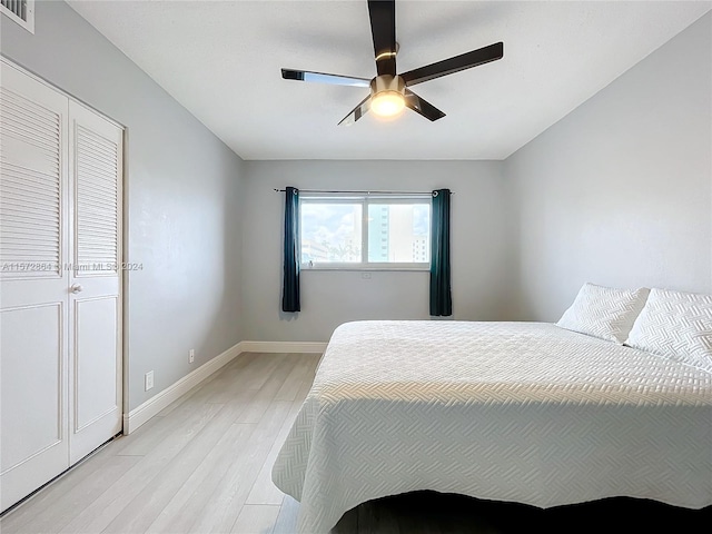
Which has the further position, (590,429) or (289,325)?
(289,325)

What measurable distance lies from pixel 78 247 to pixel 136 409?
112 cm

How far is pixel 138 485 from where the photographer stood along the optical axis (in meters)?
1.61

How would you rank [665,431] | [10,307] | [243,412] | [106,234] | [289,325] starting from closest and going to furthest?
[665,431] < [10,307] < [106,234] < [243,412] < [289,325]

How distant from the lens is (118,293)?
2.10 m

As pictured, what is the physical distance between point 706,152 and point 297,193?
3.44m

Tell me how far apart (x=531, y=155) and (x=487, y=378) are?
2.99 meters

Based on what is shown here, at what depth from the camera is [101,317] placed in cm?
195

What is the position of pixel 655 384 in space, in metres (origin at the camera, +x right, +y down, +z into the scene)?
(1.13, 0.44, 1.25)

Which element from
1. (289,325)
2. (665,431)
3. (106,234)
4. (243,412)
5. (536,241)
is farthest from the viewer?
(289,325)

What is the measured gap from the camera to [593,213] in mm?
2580

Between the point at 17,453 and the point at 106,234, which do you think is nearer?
the point at 17,453

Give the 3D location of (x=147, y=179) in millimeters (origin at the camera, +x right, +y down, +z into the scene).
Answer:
(-1464, -613, 2336)

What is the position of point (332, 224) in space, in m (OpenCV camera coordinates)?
(-0.30, -0.54, 4.18)

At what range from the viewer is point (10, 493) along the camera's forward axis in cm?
144

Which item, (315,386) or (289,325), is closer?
(315,386)

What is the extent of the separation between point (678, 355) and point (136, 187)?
319 centimetres

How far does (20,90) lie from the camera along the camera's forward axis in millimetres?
1487

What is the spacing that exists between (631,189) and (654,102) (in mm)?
521

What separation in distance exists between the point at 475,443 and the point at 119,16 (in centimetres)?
265

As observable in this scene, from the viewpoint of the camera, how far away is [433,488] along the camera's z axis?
1.20m

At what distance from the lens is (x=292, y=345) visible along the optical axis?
411 centimetres

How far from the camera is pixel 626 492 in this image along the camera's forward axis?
1180 millimetres
